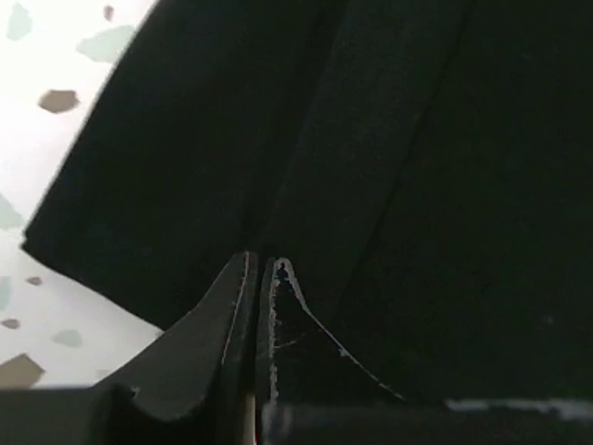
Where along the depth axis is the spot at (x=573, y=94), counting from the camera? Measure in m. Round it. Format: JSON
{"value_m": 0.19}
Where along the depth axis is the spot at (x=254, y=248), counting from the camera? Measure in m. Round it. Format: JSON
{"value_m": 0.20}
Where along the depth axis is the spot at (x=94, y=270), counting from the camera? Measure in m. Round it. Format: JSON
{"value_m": 0.20}
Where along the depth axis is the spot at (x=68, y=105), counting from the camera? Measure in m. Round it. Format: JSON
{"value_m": 0.20}
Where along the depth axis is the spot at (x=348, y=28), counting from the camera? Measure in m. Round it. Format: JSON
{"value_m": 0.19}
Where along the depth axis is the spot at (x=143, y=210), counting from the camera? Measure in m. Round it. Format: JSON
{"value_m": 0.20}
